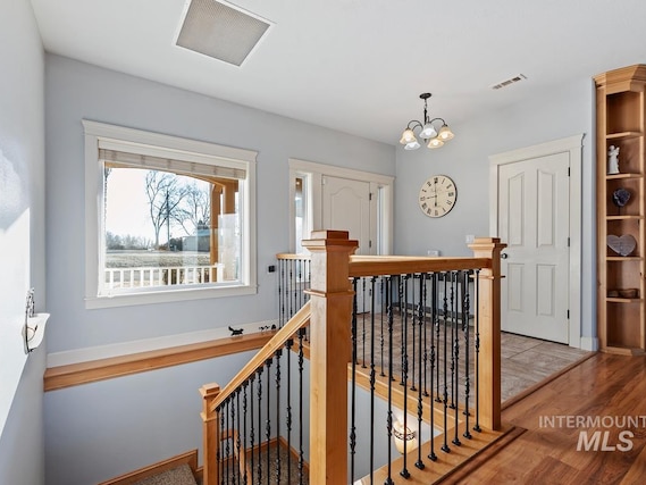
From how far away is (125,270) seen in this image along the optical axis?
3.26 meters

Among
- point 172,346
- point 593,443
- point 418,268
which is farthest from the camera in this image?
point 172,346

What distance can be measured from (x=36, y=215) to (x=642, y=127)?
5.31 meters

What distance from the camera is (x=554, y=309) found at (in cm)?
356

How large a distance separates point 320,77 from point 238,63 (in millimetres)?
791

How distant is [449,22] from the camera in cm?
245

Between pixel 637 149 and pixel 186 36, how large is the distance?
425 centimetres

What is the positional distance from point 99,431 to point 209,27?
11.7 feet

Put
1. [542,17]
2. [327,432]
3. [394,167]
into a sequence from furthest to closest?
1. [394,167]
2. [542,17]
3. [327,432]

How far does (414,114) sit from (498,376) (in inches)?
130

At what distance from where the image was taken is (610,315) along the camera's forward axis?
338 centimetres

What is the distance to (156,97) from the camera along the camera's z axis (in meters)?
3.32

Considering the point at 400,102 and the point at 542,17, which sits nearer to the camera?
the point at 542,17

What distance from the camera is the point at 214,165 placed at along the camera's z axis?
3.73 m

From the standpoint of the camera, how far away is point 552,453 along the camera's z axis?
1680mm

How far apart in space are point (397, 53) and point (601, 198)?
2.43m

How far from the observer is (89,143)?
298 cm

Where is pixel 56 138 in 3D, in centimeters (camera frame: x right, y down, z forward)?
(-234, -92, 283)

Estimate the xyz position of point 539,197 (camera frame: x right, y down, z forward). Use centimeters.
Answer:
(239, -50, 369)

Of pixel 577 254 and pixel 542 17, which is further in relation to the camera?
pixel 577 254

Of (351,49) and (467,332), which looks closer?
(467,332)

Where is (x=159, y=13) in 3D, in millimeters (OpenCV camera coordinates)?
(-1173, -1641, 2332)

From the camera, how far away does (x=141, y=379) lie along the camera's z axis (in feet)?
10.2
